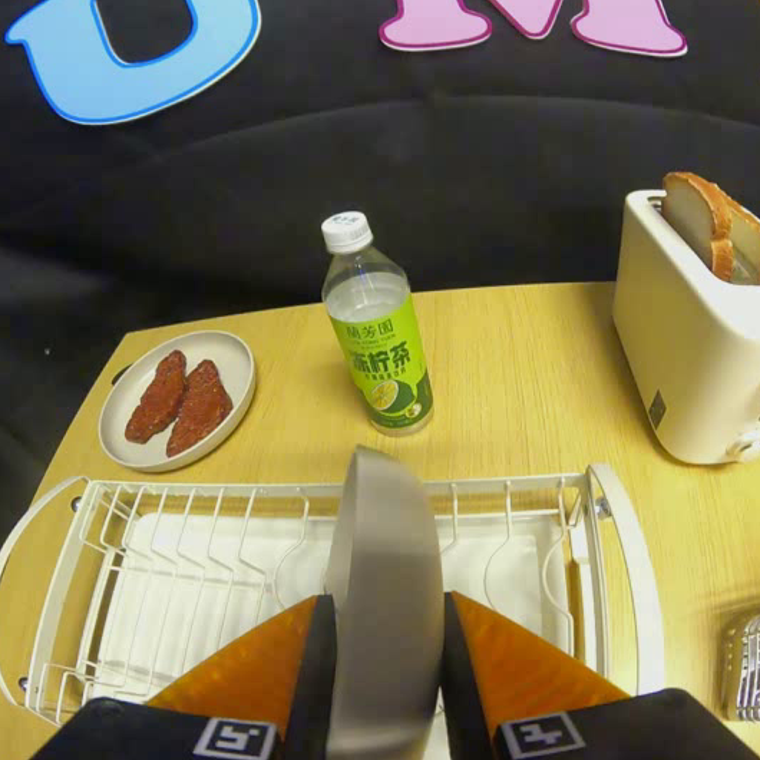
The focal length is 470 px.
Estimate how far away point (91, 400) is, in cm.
55.8
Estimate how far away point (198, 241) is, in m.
0.54
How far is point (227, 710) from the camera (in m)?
0.07
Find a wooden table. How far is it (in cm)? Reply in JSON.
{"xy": [549, 367], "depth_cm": 42.6}
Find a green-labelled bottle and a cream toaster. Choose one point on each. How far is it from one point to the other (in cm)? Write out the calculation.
Green-labelled bottle: at (379, 333), depth ≈ 31.2 cm
Cream toaster: at (722, 337), depth ≈ 22.7 cm
Gap in the image plane ≈ 20.6 cm
Depth gap = 31.2 − 22.7 = 8.5 cm
Total distance = √(gap in the image plane² + depth gap²) = √(20.6² + 8.5²) = 22.3 cm
